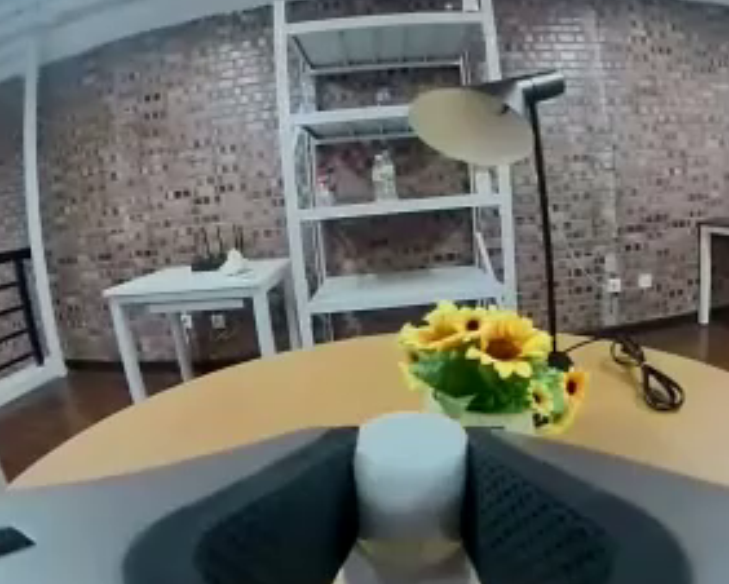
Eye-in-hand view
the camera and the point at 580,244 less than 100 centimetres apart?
Nope.

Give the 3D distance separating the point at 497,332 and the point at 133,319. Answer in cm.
Around 292 centimetres.

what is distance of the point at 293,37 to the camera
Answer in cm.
Around 159 centimetres.

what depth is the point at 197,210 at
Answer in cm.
Around 245 centimetres.

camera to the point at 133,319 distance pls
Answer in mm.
Around 2666 millimetres.

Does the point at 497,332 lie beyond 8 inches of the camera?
Yep.

